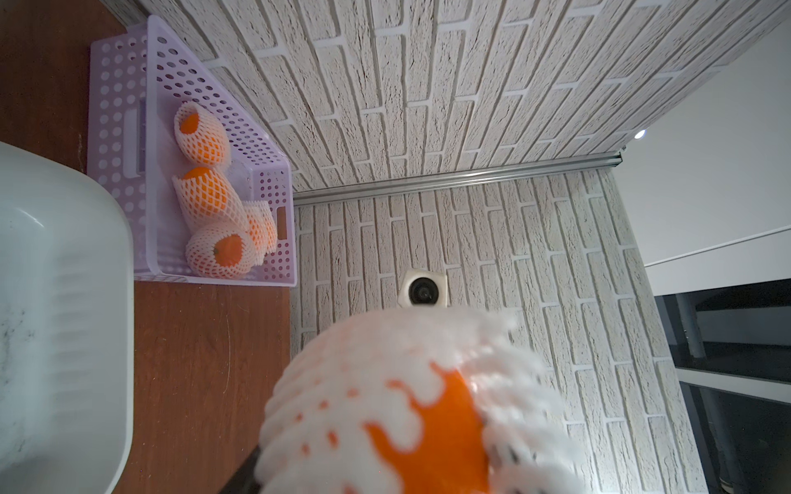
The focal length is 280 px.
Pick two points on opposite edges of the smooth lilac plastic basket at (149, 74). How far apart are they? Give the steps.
Real span ≈ 28.9 cm
Opposite edges: (87, 158), (278, 147)
Span in pixels = √((278 − 87)² + (158 − 147)²) = 191 px
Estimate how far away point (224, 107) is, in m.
0.410
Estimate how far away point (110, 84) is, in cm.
28.1
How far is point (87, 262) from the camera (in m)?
0.241
